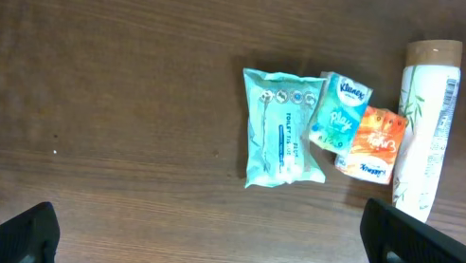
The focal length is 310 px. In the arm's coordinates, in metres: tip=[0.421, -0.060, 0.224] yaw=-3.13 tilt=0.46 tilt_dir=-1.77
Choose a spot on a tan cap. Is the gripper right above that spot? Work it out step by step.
Tan cap: pixel (439, 51)
Going straight down, the gripper lands at: (188, 138)
Offset right in the image ≈ 0.250 m
Offset up in the image ≈ 0.091 m
Image right, in the arm's axes = (cos(yaw), sin(yaw)) = (cos(-3.13), sin(-3.13)) = (-1.000, -0.012)
Image up, in the arm's axes = (-sin(yaw), cos(yaw)) = (0.012, -1.000)
Move = offset right × image right + offset up × image up = 0.250 × (-1.000, -0.012) + 0.091 × (0.012, -1.000) = (-0.249, -0.094) m
Goal = tip + move = (0.421, -0.060) + (-0.249, -0.094) = (0.172, -0.154) m
Distance to move = √((-0.249)² + (-0.094)²) = 0.266 m
Lined up (within 0.02 m)? 0.266 ≥ 0.02, so no
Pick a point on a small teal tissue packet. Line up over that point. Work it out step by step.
Small teal tissue packet: pixel (283, 93)
Going straight down, the gripper lands at: (188, 138)
Offset right in the image ≈ 0.093 m
Offset up in the image ≈ 0.048 m
Image right, in the arm's axes = (cos(yaw), sin(yaw)) = (cos(-3.13), sin(-3.13)) = (-1.000, -0.012)
Image up, in the arm's axes = (-sin(yaw), cos(yaw)) = (0.012, -1.000)
Move = offset right × image right + offset up × image up = 0.093 × (-1.000, -0.012) + 0.048 × (0.012, -1.000) = (-0.092, -0.049) m
Goal = tip + move = (0.421, -0.060) + (-0.092, -0.049) = (0.329, -0.109) m
Distance to move = √((-0.092)² + (-0.049)²) = 0.104 m
Lined up before moving (within 0.02 m)? 0.104 ≥ 0.02, so no
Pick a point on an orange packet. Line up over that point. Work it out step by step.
Orange packet: pixel (367, 164)
Going straight down, the gripper lands at: (188, 138)
Offset right in the image ≈ 0.190 m
Offset up in the image ≈ -0.026 m
Image right, in the arm's axes = (cos(yaw), sin(yaw)) = (cos(-3.13), sin(-3.13)) = (-1.000, -0.012)
Image up, in the arm's axes = (-sin(yaw), cos(yaw)) = (0.012, -1.000)
Move = offset right × image right + offset up × image up = 0.190 × (-1.000, -0.012) + (-0.026) × (0.012, -1.000) = (-0.190, 0.024) m
Goal = tip + move = (0.421, -0.060) + (-0.190, 0.024) = (0.231, -0.036) m
Distance to move = √((-0.190)² + 0.024²) = 0.192 m
Lined up before moving (within 0.02 m)? 0.192 ≥ 0.02, so no
